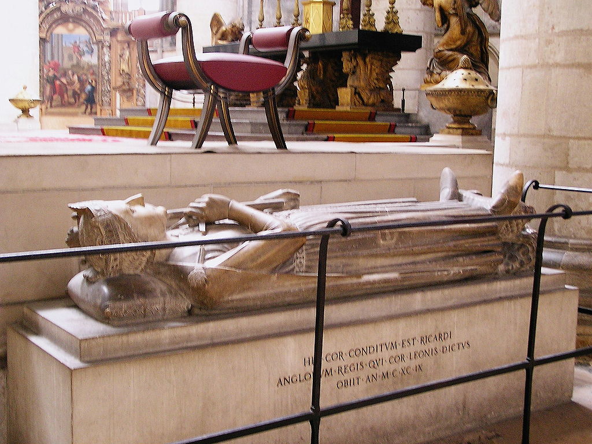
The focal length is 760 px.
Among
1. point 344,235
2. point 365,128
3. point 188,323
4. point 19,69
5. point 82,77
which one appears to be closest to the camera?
point 344,235

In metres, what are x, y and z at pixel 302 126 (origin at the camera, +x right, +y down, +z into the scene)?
(0.06, -0.95, 7.55)

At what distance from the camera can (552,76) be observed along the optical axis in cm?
459

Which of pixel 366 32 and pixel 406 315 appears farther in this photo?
pixel 366 32

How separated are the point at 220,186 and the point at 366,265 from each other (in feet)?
3.49

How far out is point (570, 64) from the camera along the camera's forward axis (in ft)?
14.9

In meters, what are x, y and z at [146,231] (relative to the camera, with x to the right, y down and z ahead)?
(-0.54, 0.03, 2.75)

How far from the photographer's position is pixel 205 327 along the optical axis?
271 cm

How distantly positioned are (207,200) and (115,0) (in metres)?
15.5

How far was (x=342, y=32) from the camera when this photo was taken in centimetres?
835

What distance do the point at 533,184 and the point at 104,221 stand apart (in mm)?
2123

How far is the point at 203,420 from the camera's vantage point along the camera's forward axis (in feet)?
8.84

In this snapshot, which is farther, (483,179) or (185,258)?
(483,179)

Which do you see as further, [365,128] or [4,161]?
[365,128]

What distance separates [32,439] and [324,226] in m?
1.39

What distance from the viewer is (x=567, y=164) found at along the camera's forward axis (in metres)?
4.62

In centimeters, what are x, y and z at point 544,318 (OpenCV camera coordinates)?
(119, 46, 362)

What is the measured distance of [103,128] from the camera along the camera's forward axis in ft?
23.4

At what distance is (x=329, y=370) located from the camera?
297 centimetres

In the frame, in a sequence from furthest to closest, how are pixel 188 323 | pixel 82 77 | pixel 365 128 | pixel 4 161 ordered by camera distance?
pixel 82 77 > pixel 365 128 > pixel 4 161 > pixel 188 323

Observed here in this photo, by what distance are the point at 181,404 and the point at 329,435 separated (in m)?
0.68

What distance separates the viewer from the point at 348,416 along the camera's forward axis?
3035 millimetres

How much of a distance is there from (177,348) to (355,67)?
6678 mm
